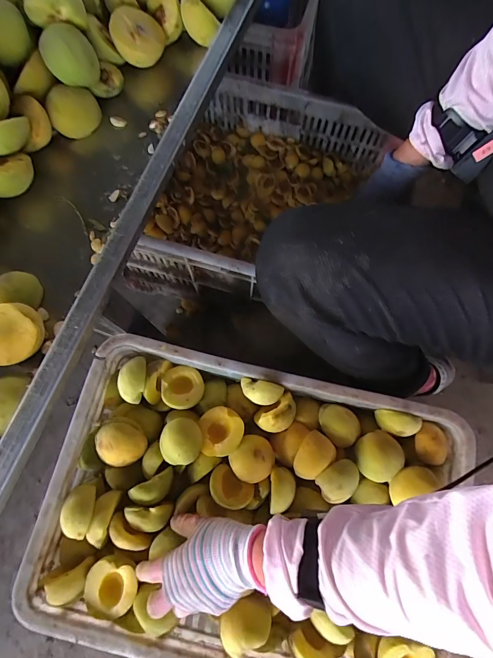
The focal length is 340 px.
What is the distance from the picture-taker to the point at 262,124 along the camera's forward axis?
0.675 meters

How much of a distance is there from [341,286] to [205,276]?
1.081 ft

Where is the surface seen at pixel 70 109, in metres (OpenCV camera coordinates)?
(-0.209, -0.260, 0.407)

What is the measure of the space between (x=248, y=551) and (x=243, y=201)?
57.0 centimetres

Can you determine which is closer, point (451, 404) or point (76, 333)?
point (76, 333)

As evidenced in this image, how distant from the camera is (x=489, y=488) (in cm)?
25.3

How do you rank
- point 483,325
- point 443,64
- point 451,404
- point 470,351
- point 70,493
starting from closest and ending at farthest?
point 483,325
point 470,351
point 70,493
point 451,404
point 443,64

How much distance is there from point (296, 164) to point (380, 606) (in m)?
0.663

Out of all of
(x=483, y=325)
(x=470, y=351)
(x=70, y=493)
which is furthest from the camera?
(x=70, y=493)

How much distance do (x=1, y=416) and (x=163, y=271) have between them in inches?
14.88

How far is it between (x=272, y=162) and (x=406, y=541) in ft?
2.117

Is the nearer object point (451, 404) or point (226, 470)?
point (226, 470)

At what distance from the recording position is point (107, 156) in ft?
1.385

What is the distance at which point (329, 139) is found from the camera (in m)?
0.652

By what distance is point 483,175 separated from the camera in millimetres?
404

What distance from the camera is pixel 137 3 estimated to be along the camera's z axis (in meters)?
0.438

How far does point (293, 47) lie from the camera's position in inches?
25.51

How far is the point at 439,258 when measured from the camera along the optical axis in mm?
339

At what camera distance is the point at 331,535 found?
32.1cm

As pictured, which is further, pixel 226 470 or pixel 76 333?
pixel 226 470

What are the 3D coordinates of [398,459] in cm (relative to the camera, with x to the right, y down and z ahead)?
(20.3, 17.4, 46.0)

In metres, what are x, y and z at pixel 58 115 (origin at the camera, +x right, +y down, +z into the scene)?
(-0.224, -0.254, 0.409)

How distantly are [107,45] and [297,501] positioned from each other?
637 mm
